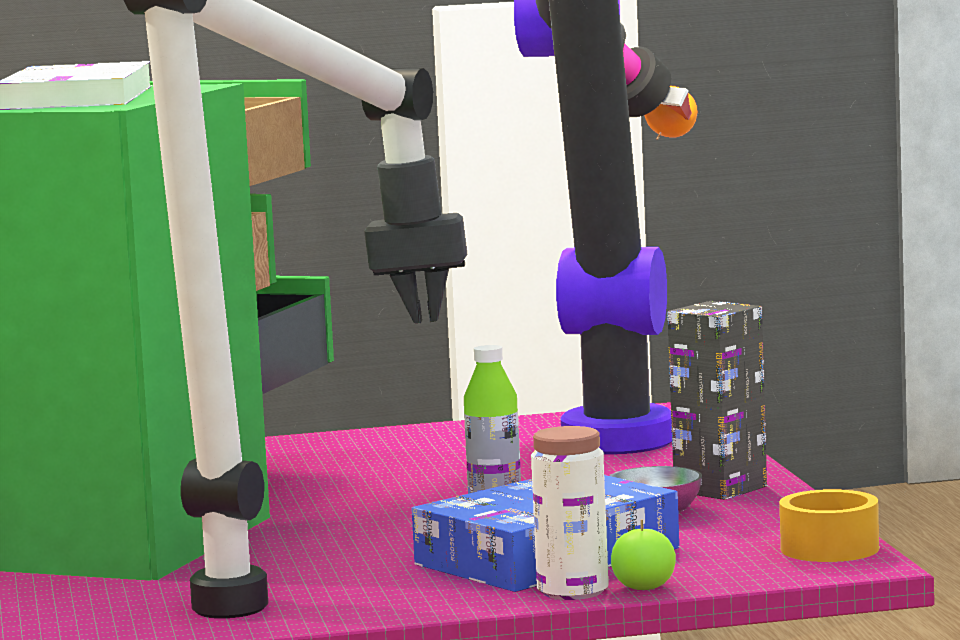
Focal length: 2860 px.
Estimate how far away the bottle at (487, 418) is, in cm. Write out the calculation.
Actual span ≈ 5.5 cm
Endpoints: (464, 420), (517, 417)
Apparent span = √((517 - 464)² + (420 - 417)²) = 53 px
Depth = focal length · actual span / apparent span = 2860 · 5.5 / 53 = 296.8 cm
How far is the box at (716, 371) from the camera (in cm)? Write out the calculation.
Actual span ≈ 20.7 cm
Endpoints: (714, 301), (721, 498)
Apparent span = √((721 - 714)² + (498 - 301)²) = 197 px
Depth = focal length · actual span / apparent span = 2860 · 20.7 / 197 = 300.5 cm
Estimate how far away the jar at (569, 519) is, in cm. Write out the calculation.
Actual span ≈ 15.9 cm
Endpoints: (566, 426), (573, 599)
Apparent span = √((573 - 566)² + (599 - 426)²) = 173 px
Depth = focal length · actual span / apparent span = 2860 · 15.9 / 173 = 262.9 cm
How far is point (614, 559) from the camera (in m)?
2.646
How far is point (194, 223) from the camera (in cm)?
255.4
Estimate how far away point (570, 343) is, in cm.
441.2
